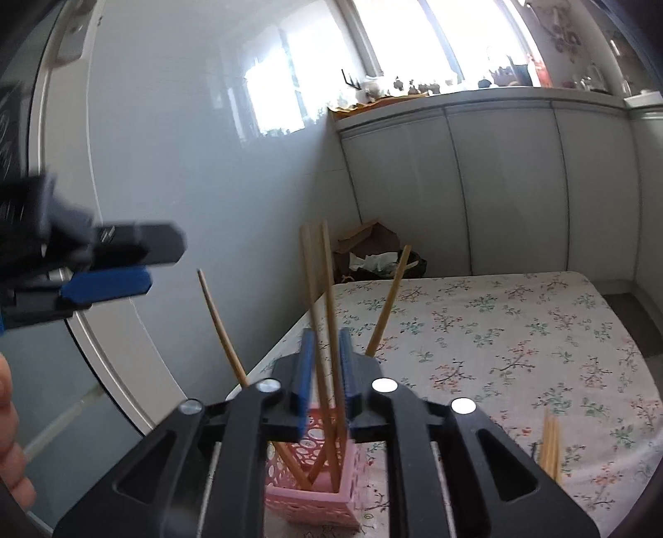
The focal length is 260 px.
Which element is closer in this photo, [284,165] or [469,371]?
[469,371]

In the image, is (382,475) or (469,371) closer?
(382,475)

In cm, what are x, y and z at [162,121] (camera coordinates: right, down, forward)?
(-29.8, -27.8, 32.8)

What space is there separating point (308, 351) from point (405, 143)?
0.854 m

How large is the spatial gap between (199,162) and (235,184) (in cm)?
9.5

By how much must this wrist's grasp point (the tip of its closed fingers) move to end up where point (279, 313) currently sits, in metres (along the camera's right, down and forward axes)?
(-0.112, 0.055, 0.459)

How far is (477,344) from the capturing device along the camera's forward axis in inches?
11.59

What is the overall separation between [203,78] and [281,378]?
60.4 cm

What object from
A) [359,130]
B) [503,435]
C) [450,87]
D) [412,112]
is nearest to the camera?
[503,435]

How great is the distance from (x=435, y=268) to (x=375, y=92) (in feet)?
3.400

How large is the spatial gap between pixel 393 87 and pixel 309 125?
843mm

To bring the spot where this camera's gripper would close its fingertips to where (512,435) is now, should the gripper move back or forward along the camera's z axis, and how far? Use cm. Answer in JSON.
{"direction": "forward", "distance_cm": 3.0}

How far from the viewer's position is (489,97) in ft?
1.745

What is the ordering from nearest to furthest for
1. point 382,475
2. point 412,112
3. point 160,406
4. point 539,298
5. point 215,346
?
point 382,475 → point 160,406 → point 539,298 → point 215,346 → point 412,112

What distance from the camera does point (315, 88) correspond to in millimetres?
734

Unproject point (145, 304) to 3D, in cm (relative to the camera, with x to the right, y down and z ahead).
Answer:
(-28.5, 4.7, 32.5)

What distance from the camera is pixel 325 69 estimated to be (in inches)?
31.80

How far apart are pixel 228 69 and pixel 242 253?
0.463 meters

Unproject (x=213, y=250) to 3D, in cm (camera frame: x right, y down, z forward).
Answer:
(-21.3, -4.4, 44.3)

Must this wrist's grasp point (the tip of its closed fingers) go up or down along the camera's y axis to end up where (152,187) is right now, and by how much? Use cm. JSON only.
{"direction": "up", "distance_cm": 18.1}

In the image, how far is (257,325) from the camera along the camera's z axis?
0.529 metres

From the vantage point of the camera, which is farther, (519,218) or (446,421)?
(519,218)

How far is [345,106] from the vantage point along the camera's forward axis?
0.935 m

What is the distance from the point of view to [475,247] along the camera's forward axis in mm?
778

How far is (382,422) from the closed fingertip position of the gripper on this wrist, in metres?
0.066

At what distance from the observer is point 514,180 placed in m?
0.615

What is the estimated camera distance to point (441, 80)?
100.8 centimetres
